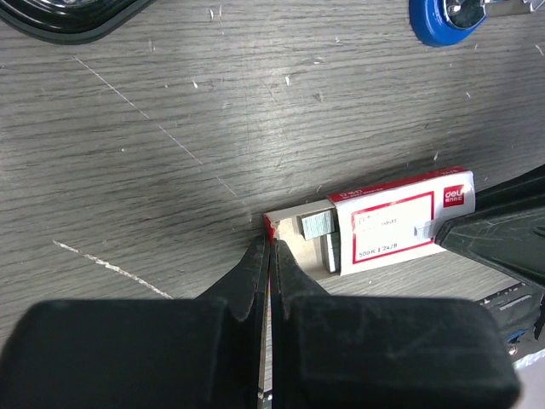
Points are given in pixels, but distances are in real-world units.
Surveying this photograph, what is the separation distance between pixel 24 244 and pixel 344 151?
5.02 inches

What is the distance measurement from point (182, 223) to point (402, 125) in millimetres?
109

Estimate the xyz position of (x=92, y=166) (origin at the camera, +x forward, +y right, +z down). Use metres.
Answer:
(0.111, -0.060, -0.013)

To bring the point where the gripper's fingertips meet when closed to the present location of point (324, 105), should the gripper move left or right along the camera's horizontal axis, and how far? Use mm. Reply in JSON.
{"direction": "right", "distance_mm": 23}

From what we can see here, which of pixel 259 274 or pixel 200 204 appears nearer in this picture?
pixel 259 274

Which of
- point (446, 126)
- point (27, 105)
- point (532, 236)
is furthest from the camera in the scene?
point (446, 126)

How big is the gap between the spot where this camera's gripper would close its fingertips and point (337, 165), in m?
0.047

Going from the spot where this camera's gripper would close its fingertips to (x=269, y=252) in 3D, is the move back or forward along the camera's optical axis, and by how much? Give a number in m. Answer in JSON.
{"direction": "back", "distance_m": 0.025}

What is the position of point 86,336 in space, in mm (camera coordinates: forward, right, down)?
(32, -18, 13)

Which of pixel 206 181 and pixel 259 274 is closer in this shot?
pixel 259 274

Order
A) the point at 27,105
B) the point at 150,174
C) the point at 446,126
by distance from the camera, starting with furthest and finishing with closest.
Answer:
the point at 446,126 > the point at 150,174 > the point at 27,105

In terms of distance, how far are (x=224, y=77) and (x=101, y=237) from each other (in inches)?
2.86

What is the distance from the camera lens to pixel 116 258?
0.127m

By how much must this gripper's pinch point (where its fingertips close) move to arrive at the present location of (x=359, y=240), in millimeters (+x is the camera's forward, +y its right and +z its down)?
(0, 41, -1)

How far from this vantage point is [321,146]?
0.470 feet

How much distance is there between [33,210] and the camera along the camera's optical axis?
10.9 centimetres

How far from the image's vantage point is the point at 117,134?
0.360 ft

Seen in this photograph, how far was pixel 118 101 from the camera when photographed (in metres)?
0.106

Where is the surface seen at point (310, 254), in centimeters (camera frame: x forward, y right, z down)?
(15.7, 1.8, 2.3)

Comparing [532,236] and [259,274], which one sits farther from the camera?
[532,236]

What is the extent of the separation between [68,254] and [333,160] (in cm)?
11.1

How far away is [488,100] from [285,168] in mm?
118

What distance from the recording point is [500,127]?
7.26 inches

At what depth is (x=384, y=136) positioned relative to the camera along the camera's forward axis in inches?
6.09

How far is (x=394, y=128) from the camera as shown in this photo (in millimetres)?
155

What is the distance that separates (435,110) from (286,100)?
80 mm

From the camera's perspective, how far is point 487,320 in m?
0.033
